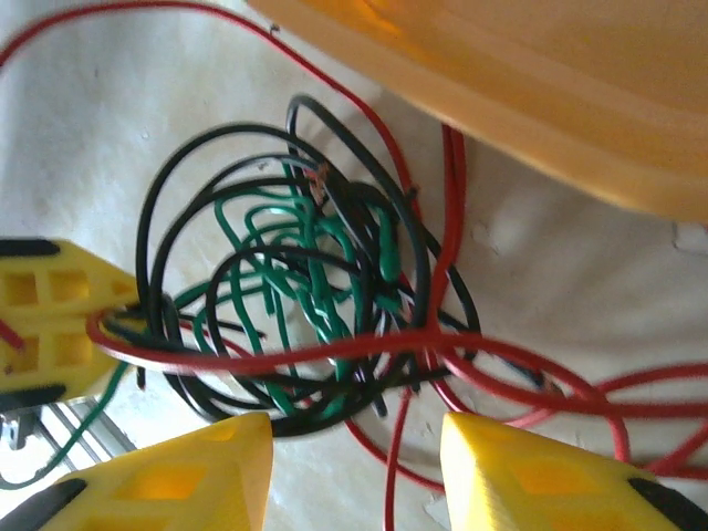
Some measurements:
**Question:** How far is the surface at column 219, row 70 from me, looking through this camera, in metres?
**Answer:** 0.187

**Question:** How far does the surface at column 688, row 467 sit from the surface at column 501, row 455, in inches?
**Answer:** 3.0

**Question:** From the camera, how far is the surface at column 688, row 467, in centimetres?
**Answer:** 11.0

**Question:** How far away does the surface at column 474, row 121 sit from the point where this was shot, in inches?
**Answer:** 2.6

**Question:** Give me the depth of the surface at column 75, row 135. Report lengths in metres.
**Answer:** 0.257

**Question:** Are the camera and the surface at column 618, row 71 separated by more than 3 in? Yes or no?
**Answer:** Yes.

